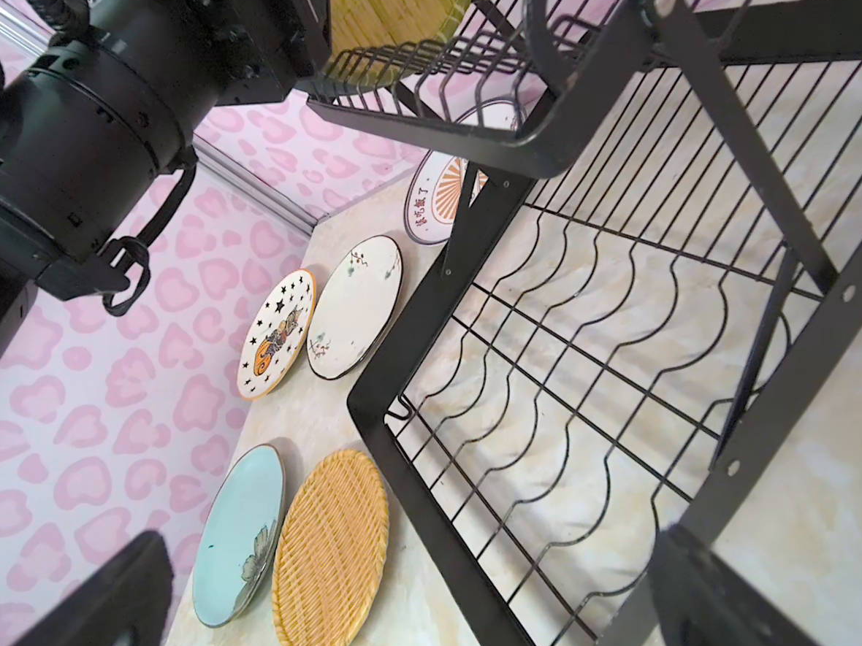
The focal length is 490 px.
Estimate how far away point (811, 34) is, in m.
0.316
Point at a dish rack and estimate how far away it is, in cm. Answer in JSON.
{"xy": [586, 258], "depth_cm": 39.9}
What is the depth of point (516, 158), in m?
0.153
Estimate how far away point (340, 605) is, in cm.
44.6
